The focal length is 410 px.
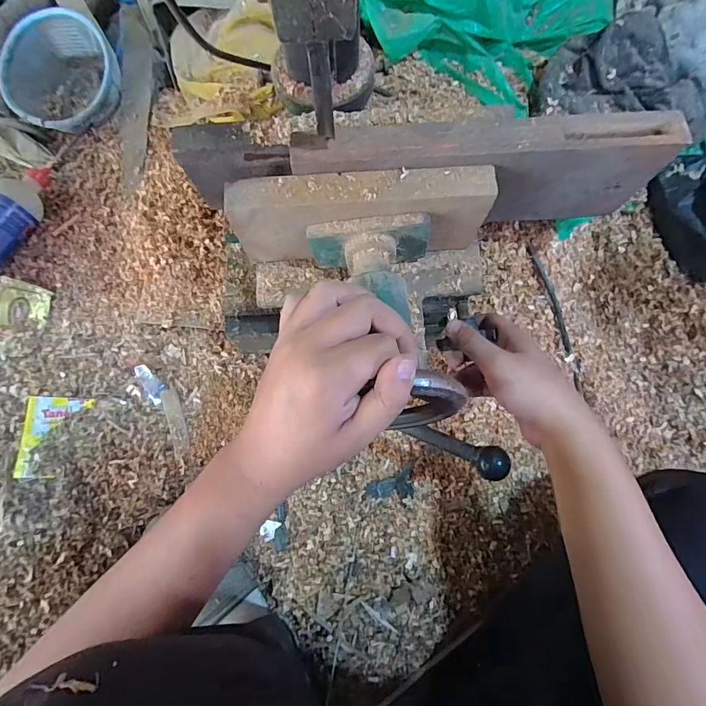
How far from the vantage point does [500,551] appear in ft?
1.66

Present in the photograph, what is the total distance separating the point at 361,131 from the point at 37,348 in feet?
1.76

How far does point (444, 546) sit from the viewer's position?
50.6 centimetres

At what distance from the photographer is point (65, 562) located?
50.7cm

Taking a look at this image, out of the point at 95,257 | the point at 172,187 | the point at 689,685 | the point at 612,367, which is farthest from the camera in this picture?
the point at 95,257

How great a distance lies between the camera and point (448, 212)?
1.097 ft

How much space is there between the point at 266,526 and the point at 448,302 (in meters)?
0.35

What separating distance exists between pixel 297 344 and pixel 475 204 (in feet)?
0.61

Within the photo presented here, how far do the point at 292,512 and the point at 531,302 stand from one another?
1.287 feet

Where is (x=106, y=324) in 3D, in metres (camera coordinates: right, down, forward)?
(-0.337, -0.039, 0.565)

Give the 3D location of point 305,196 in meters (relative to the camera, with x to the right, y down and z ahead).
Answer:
(-0.037, -0.121, 0.318)

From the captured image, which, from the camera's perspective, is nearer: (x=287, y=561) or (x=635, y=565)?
(x=635, y=565)

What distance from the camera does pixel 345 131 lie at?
322 millimetres

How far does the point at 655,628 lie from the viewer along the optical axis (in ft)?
0.92

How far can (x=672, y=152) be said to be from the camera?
0.33 metres

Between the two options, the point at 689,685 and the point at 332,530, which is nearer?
the point at 689,685

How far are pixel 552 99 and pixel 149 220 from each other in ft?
1.67

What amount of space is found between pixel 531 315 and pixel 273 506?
39.3cm

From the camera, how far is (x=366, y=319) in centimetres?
25.6

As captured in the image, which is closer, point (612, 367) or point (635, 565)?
point (635, 565)

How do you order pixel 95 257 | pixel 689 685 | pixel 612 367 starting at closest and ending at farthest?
1. pixel 689 685
2. pixel 612 367
3. pixel 95 257

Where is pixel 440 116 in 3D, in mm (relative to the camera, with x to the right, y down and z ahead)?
(73, -196, 339)

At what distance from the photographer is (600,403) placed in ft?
1.70
